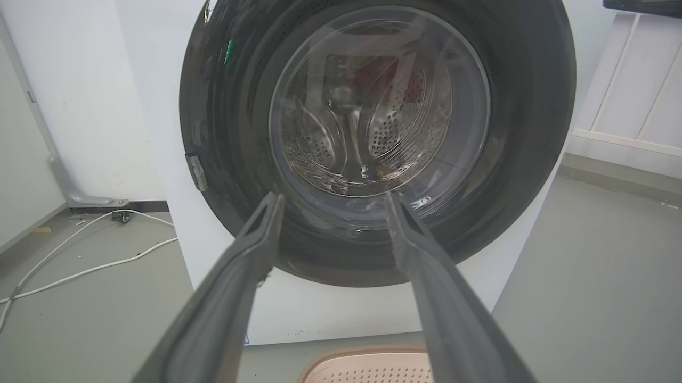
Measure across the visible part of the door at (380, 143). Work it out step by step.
Real size ≈ 47.9 cm
Edges: (183, 143), (563, 143)
Size in pixels = 563 - 183 = 380 px
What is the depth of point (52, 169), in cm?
86.3
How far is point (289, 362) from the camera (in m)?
0.535
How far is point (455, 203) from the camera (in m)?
0.405
